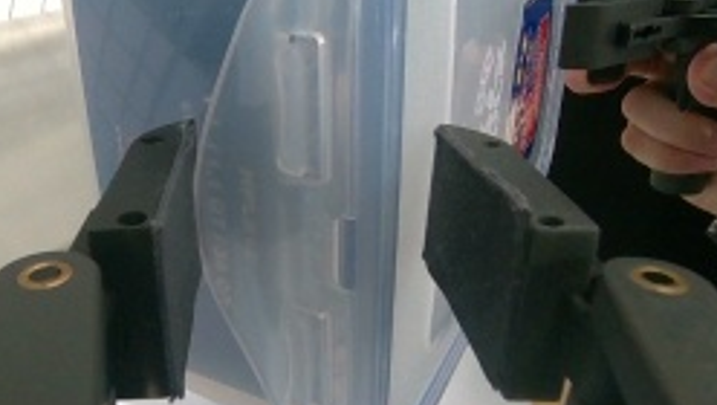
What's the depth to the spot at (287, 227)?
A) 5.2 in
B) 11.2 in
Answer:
A
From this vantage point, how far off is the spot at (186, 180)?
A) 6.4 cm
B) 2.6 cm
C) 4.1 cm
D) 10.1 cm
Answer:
D
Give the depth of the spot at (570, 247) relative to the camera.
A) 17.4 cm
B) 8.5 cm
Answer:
B
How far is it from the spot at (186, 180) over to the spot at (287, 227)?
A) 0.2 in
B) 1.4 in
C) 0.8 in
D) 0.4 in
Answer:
B
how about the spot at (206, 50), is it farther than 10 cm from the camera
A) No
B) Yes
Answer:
B
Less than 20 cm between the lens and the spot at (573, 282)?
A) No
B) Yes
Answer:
B
